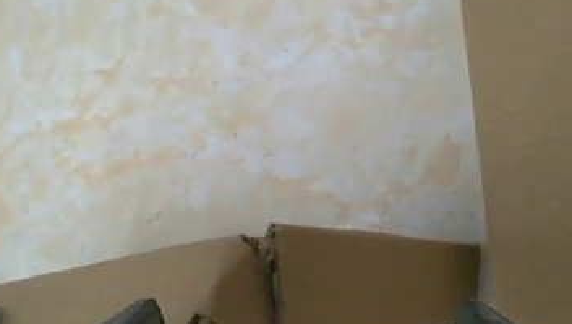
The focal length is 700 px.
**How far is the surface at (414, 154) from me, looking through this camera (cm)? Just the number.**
29.3

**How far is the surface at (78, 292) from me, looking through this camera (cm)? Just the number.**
19.6

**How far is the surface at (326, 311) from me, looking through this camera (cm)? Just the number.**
18.7

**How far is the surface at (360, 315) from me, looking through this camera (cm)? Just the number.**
20.1

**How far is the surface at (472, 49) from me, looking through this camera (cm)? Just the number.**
25.1

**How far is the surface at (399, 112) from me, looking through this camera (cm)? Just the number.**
30.0

